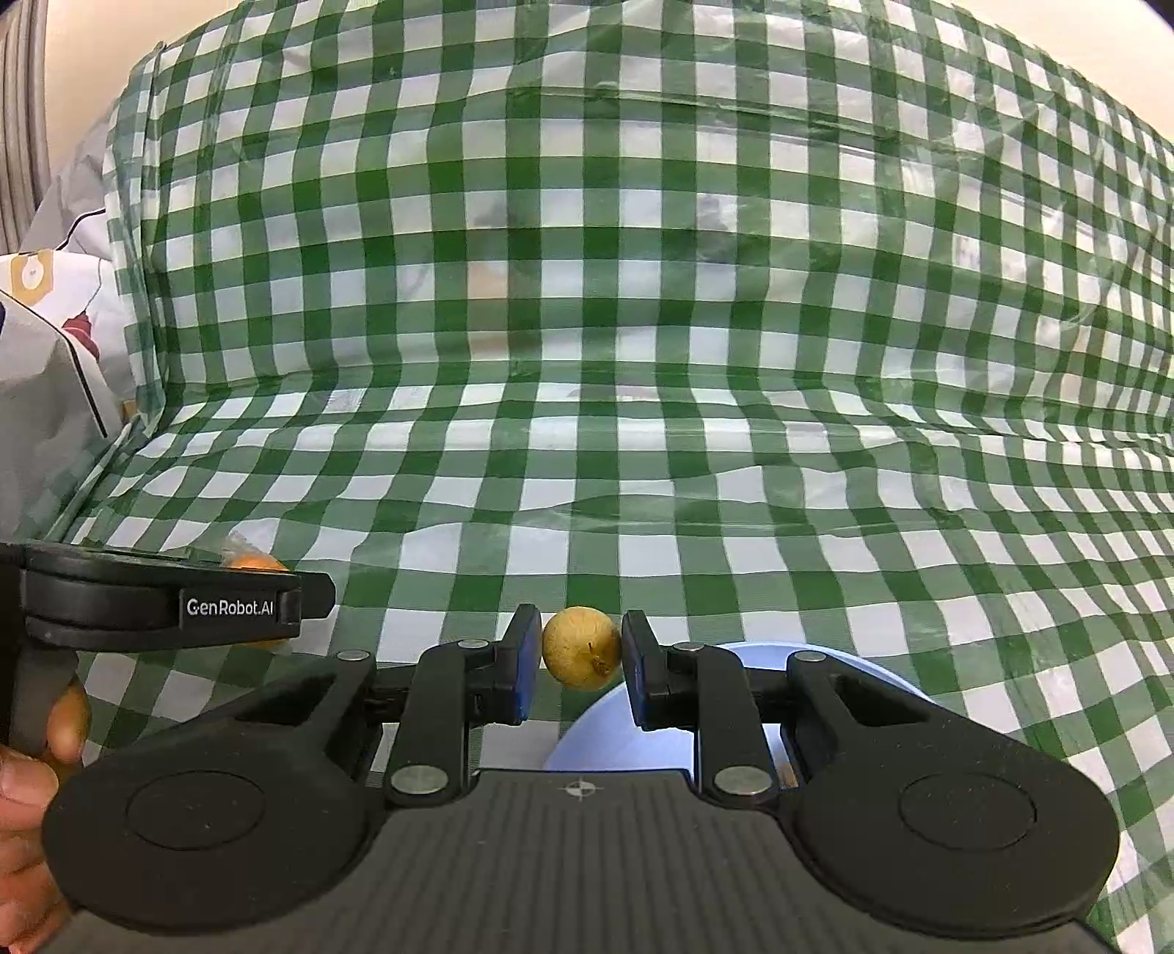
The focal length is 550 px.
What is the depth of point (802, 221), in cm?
38.1
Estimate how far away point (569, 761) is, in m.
0.190
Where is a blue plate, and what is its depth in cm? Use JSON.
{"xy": [605, 740], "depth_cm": 20.0}
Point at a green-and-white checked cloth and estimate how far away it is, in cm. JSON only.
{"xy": [756, 319], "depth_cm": 42.3}
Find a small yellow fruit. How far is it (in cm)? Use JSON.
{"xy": [580, 637], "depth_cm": 13.1}
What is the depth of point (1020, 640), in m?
0.234
